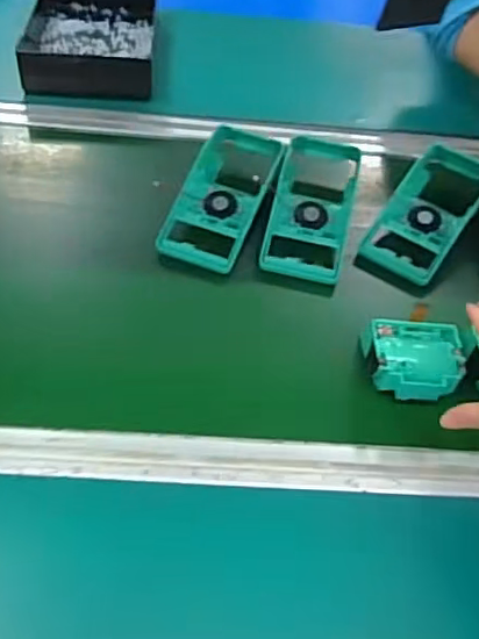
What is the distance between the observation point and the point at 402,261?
2.174 ft

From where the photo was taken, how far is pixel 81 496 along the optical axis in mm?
871

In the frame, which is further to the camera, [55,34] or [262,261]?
[55,34]

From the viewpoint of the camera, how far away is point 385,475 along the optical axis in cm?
50.8

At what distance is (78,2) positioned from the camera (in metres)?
0.945

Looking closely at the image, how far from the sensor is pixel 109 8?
3.136 ft

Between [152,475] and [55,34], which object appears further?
[55,34]

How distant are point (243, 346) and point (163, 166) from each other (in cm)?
25.9

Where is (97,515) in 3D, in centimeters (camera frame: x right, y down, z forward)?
(-18.9, 26.0, 88.1)

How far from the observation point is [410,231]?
0.678 metres

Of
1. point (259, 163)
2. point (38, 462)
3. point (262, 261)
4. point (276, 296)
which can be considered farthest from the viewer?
point (276, 296)

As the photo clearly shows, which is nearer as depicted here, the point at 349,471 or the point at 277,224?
the point at 349,471

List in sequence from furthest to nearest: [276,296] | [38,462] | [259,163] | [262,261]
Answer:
[276,296]
[259,163]
[262,261]
[38,462]

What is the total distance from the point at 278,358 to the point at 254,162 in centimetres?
27.2

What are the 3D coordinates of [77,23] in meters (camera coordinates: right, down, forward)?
(-0.231, -0.421, 0.926)

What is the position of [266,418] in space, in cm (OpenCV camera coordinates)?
(3.7, 13.4, 89.2)

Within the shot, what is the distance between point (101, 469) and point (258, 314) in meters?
0.420

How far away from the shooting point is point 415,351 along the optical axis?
556mm

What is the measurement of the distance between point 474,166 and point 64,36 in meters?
0.565

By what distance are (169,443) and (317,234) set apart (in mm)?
274

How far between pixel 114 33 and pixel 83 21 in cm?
6.2

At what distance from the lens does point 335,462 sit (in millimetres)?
512

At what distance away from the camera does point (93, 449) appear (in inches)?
19.60
